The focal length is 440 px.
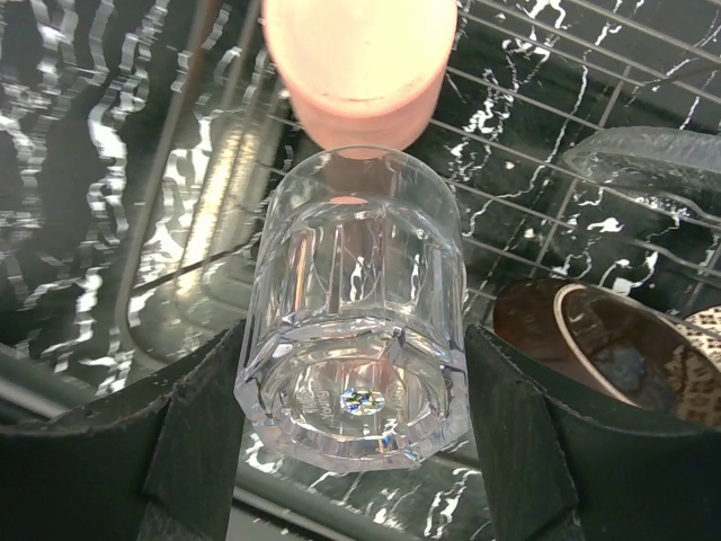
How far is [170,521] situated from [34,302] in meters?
0.366

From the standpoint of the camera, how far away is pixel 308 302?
0.124 metres

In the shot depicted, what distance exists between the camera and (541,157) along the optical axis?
294 millimetres

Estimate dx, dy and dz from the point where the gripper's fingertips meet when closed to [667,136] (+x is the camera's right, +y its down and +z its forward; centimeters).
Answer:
(13.1, -7.8, 3.7)

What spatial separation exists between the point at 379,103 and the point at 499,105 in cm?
17.5

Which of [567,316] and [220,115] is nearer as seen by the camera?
[567,316]

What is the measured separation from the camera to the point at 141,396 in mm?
87

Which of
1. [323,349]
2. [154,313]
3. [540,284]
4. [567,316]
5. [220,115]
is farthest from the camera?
[154,313]

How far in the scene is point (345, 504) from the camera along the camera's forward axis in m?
0.356

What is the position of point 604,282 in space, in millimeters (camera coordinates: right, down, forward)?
(171, 5, 314)

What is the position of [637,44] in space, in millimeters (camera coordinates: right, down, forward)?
(174, -147, 278)

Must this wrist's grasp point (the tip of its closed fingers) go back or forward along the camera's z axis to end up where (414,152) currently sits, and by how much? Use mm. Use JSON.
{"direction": "forward", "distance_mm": 144}

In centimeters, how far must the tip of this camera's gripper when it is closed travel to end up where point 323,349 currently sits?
3.6

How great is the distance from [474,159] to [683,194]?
147 millimetres

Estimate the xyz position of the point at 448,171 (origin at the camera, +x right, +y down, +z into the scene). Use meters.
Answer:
(0.056, -0.069, 0.296)

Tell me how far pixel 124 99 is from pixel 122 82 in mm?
10

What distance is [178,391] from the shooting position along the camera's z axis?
0.090 meters

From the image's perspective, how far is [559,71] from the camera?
0.282 meters

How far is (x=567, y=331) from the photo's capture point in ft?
0.726

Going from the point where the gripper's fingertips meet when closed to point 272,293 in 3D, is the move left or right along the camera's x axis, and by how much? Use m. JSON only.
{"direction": "left", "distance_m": 0.026}

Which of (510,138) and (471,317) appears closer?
(510,138)

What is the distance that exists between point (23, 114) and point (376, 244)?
0.291m

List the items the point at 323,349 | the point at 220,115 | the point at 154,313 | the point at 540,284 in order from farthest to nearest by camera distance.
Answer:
the point at 154,313 → the point at 220,115 → the point at 540,284 → the point at 323,349

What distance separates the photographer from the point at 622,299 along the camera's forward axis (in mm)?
263

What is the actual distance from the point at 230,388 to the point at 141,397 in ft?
0.132

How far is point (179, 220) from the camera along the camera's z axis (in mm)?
303
